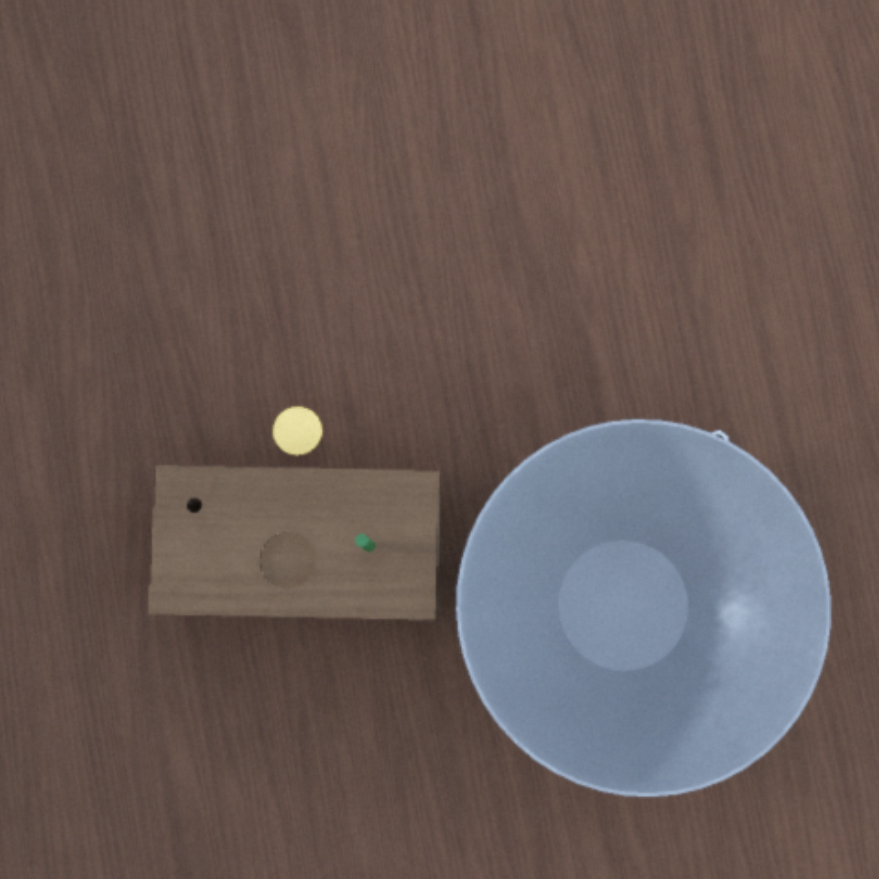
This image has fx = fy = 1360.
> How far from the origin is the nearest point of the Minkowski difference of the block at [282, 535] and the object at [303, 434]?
roughly 0.013 metres
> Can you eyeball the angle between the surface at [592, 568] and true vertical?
roughly 90°
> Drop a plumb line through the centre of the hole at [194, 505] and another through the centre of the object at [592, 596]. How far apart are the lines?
roughly 0.210 metres
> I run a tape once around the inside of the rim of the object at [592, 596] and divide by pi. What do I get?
roughly 0.165 metres
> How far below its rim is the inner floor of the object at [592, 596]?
roughly 0.073 metres
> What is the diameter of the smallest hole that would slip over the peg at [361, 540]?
roughly 0.006 metres
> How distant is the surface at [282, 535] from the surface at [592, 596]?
roughly 0.161 metres
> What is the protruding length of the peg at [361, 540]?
roughly 0.051 metres
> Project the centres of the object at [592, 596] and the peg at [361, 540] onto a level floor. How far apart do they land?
roughly 0.127 metres
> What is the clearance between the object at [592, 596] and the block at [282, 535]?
roughly 0.011 metres
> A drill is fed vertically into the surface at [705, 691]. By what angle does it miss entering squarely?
roughly 44°
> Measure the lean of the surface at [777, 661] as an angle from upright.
roughly 31°
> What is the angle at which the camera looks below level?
roughly 83°
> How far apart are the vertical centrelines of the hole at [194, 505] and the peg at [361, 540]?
roughly 0.083 metres
